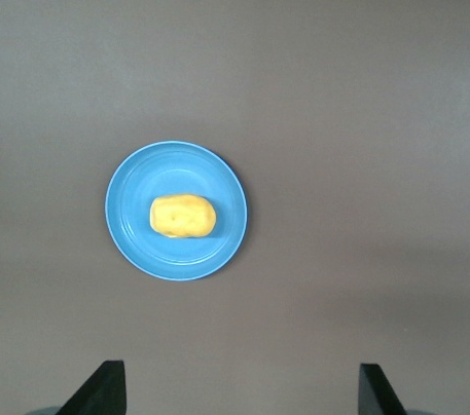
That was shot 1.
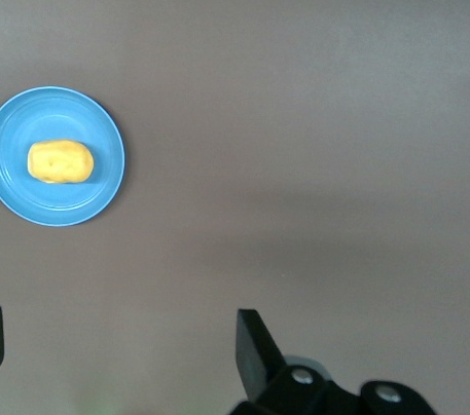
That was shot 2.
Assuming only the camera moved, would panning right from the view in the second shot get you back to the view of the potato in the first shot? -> no
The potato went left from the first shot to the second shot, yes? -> yes
